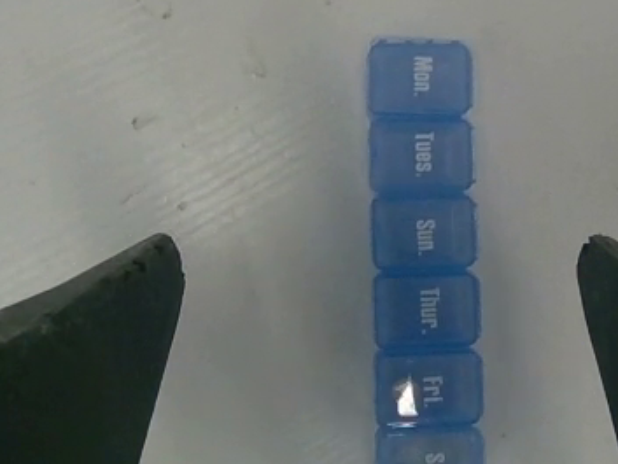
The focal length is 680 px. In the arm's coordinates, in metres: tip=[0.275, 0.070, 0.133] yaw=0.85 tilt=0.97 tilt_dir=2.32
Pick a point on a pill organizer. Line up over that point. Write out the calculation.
Pill organizer: at (424, 274)
Where the gripper would land: (341, 240)
Offset right in the image ≈ 0.029 m
Offset up in the image ≈ -0.012 m
Image right, in the arm's axes = (cos(yaw), sin(yaw)) = (cos(0.85), sin(0.85)) = (0.660, 0.751)
Image up, in the arm's axes = (-sin(yaw), cos(yaw)) = (-0.751, 0.660)
Move = offset right × image right + offset up × image up = 0.029 × (0.660, 0.751) + (-0.012) × (-0.751, 0.660) = (0.028, 0.014) m
Target = tip + move = (0.275, 0.070) + (0.028, 0.014) = (0.303, 0.084) m
Distance to move = √(0.028² + 0.014²) = 0.031 m
Lined up already (within 0.02 m)? 0.031 ≥ 0.02, so no
